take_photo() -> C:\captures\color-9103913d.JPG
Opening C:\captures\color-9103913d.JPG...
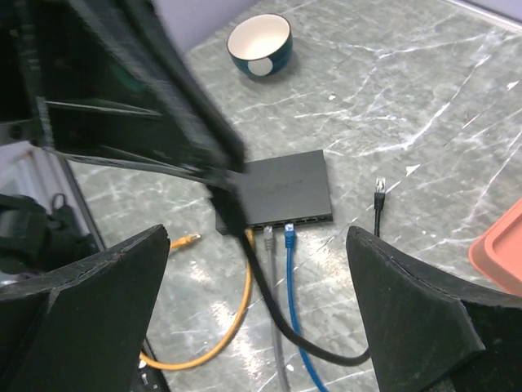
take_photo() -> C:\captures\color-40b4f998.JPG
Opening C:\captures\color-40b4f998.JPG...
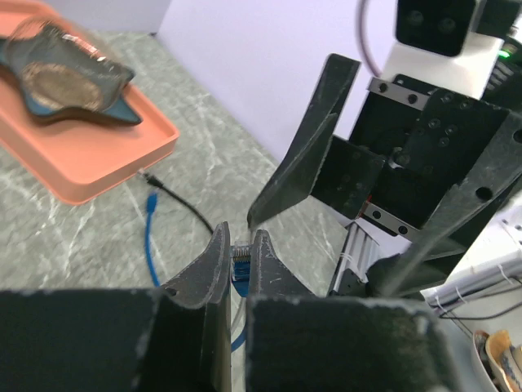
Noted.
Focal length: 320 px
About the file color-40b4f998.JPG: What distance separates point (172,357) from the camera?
4.1 cm

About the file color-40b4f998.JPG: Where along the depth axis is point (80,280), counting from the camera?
34.6 cm

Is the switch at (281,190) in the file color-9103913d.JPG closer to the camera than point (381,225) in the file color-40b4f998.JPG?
no

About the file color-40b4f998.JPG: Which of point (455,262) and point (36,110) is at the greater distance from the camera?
point (36,110)

